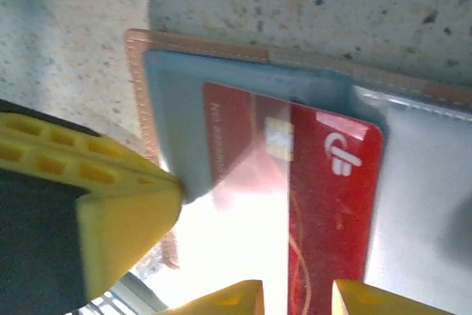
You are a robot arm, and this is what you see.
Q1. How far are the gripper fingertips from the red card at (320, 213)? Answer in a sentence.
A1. From the fingertips, the distance to the red card at (320, 213) comes to 22 mm.

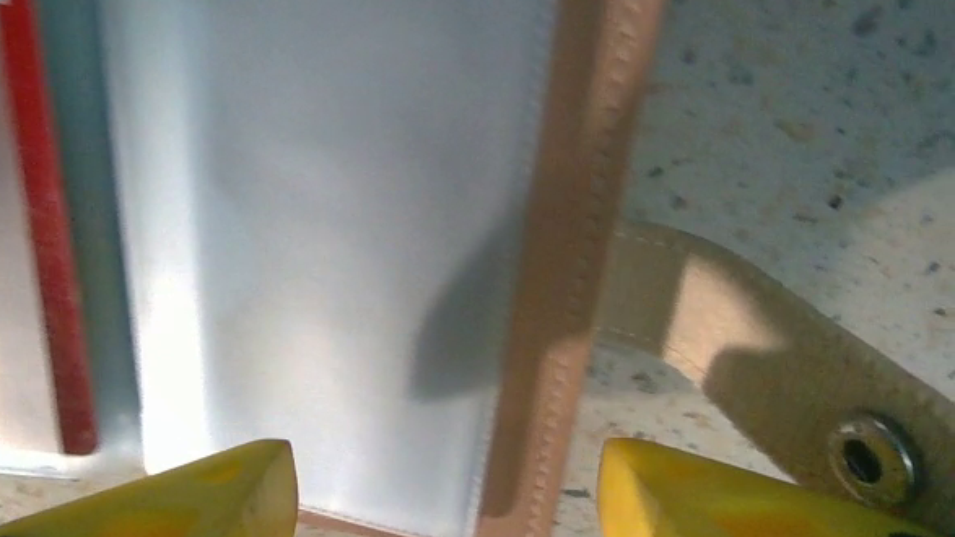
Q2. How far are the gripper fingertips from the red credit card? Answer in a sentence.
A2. From the fingertips, the distance to the red credit card comes to 74 mm.

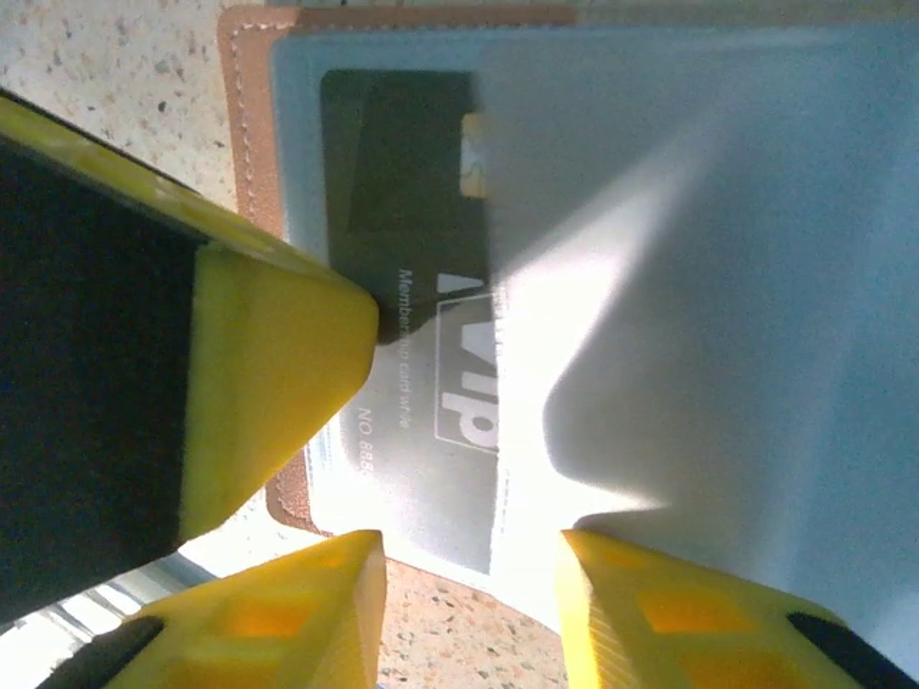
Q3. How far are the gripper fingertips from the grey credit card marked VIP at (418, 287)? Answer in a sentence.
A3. From the fingertips, the distance to the grey credit card marked VIP at (418, 287) comes to 46 mm.

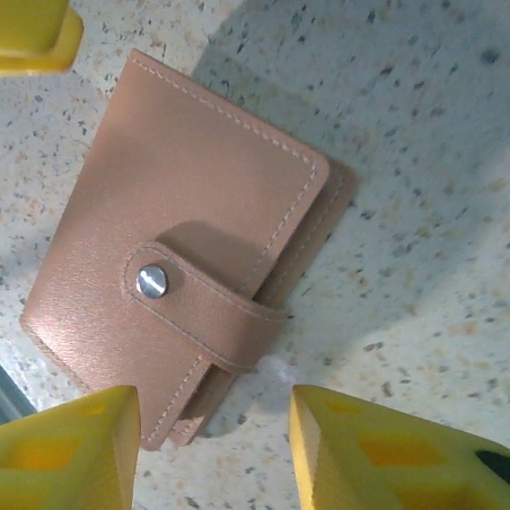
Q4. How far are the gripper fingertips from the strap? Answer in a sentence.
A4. From the fingertips, the distance to the strap comes to 31 mm.

